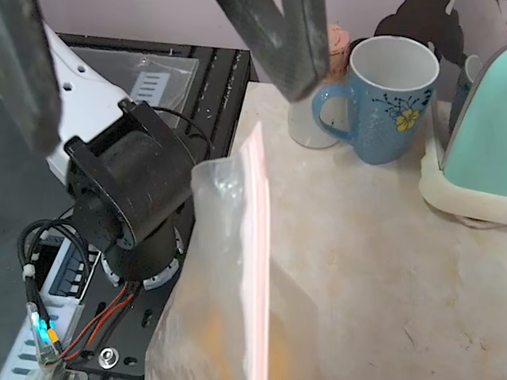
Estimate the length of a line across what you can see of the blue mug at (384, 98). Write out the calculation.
Real size: about 7.8 cm
Edge pixels: (344, 82), (423, 115)
Apparent size = sqrt((423 - 344)^2 + (115 - 82)^2) = 86 px
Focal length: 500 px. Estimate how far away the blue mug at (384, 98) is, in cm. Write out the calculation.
Distance from the camera = focal length * real size / apparent size = 500 * 7.8 / 86 = 45.3 cm
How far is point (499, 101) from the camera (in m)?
0.39
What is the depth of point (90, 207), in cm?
32.8
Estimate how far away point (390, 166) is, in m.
0.52
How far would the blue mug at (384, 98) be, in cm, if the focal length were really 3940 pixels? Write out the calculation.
Distance from the camera = focal length * real size / apparent size = 3940 * 7.8 / 86 = 357.3 cm
